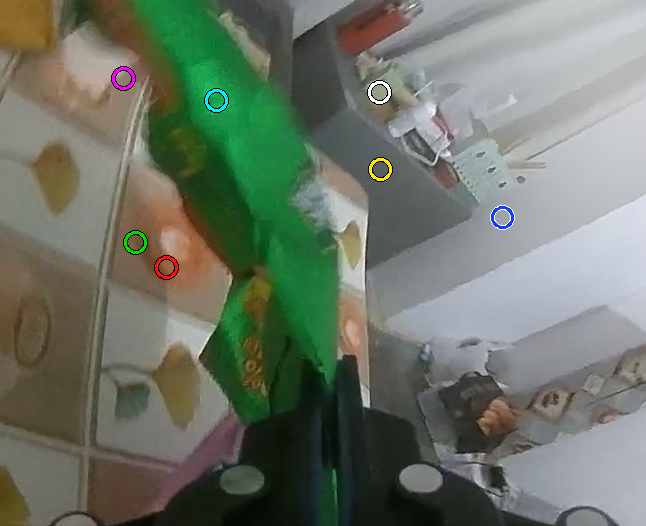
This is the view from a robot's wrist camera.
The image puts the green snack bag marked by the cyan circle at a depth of ten centimetres.
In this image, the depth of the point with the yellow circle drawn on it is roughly one hundred eleven centimetres.
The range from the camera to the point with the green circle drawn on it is thirty-one centimetres.
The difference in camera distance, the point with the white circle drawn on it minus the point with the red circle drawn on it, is seventy-five centimetres.
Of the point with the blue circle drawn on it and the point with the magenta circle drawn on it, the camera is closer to the point with the magenta circle drawn on it.
